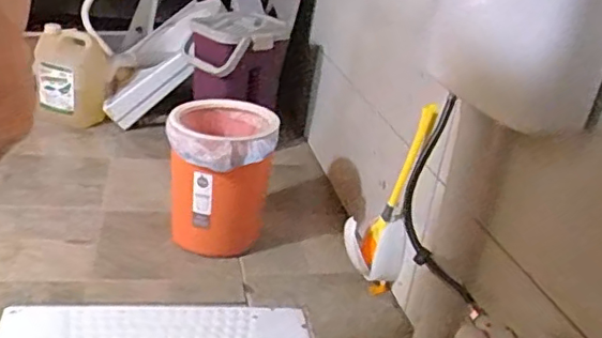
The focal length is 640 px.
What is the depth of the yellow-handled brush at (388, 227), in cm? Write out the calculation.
Edges: (426, 105), (381, 293)
Real size across the line of sight ≈ 39.4 cm
Size in pixels = sqrt((426 - 381)^2 + (293 - 105)^2) = 193 px
Distance from the camera = focal length * real size / size in pixels = 640 * 39.4 / 193 = 130.7 cm
